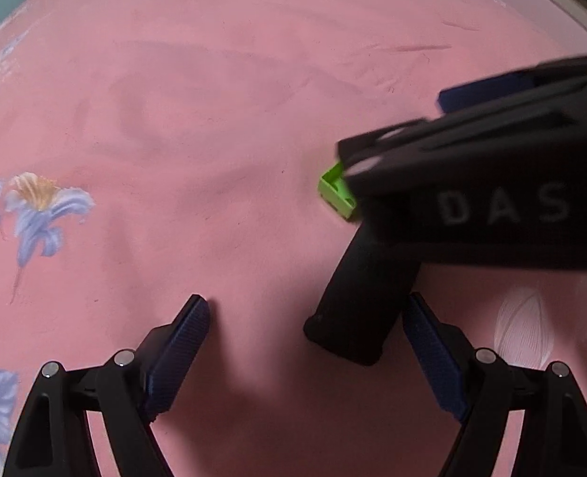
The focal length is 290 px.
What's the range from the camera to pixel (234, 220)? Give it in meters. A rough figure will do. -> roughly 0.14 m
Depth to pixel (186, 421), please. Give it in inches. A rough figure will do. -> roughly 4 in
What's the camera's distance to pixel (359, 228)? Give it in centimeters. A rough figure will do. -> roughly 13 cm
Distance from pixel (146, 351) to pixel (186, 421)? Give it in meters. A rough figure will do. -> roughly 0.05 m
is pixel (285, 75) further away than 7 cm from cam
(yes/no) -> yes
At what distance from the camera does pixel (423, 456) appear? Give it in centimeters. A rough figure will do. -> roughly 9 cm
